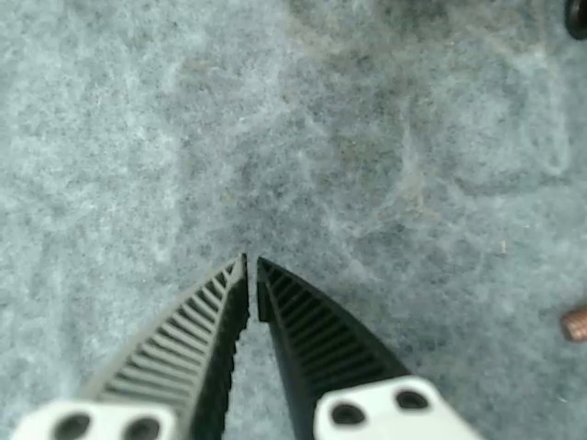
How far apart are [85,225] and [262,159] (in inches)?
2.37

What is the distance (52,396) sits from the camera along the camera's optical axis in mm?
134

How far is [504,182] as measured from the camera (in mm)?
123

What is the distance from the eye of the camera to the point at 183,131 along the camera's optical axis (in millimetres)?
128

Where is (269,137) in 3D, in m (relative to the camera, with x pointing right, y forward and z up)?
(-0.007, 0.126, 0.026)

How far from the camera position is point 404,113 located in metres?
0.12

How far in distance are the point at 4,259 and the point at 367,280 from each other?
11.7cm

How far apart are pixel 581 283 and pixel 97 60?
16.2 cm

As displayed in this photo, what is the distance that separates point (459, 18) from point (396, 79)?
0.080ft

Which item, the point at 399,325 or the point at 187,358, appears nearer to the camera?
the point at 187,358

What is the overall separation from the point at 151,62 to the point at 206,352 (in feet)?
0.30

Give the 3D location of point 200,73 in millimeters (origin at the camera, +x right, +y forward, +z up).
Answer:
(-28, 127, 46)

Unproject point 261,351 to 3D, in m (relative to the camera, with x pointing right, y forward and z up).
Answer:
(-0.010, 0.129, -0.040)

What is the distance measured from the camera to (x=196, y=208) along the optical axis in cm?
12.9

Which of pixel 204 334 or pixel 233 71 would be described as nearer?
pixel 204 334

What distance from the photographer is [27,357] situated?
134mm

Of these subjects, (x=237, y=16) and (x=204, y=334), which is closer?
(x=204, y=334)

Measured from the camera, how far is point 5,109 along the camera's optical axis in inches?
5.21

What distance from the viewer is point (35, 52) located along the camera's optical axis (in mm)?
131

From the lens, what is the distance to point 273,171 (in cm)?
12.7

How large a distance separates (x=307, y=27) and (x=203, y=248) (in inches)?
2.93
